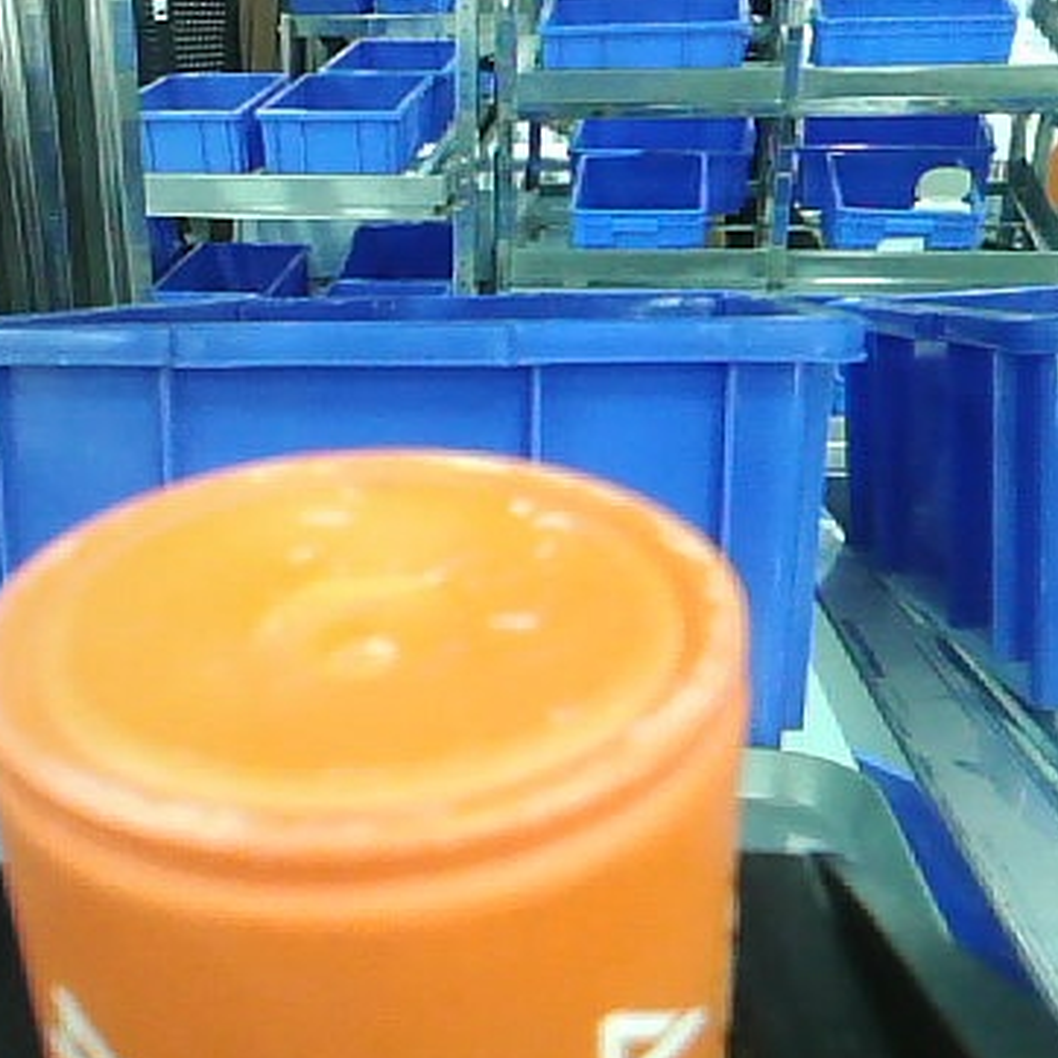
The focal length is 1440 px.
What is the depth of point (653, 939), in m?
0.076
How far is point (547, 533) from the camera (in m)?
0.093
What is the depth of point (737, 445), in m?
0.508
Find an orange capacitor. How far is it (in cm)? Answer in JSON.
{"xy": [363, 784], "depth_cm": 7.1}
